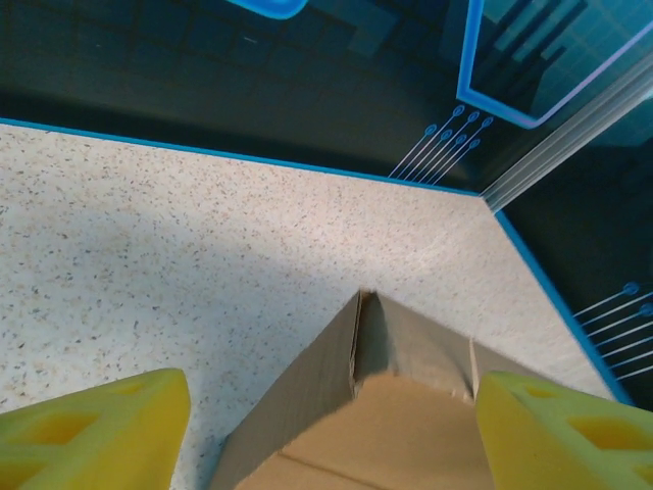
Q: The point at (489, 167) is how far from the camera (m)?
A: 0.694
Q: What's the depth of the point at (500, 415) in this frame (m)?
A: 0.081
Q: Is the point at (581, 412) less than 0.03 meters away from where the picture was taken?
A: No.
